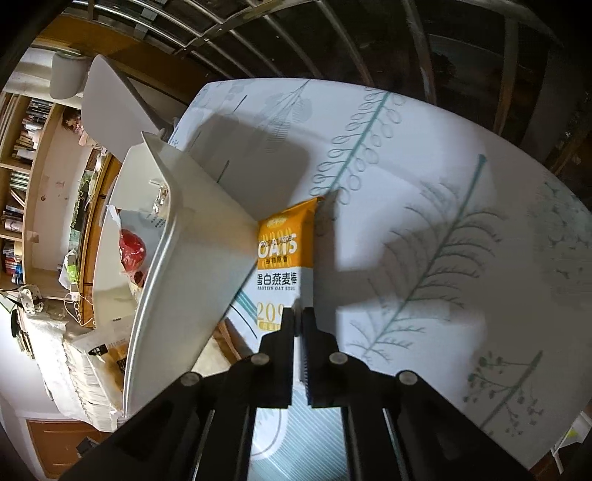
Prompt: Can you estimate how far the surface at 285,385 is from the surface at 471,281?
Response: 4.5 inches

Prompt: Between the surface at 285,385 and the surface at 170,292, which is at greater depth?
Response: the surface at 170,292

Prompt: In terms of distance from the camera, by what margin does the surface at 292,108 exceed the surface at 469,142?
Response: 3.4 inches

Prompt: The surface at 471,281 is how far from the camera?
Response: 4.1 inches

Prompt: Which one is less deep in the scene, the surface at 261,126 or the surface at 354,150?
Response: the surface at 354,150

Prompt: I want to know how far the surface at 292,108 is from the surface at 261,126.
Response: 1.5 inches

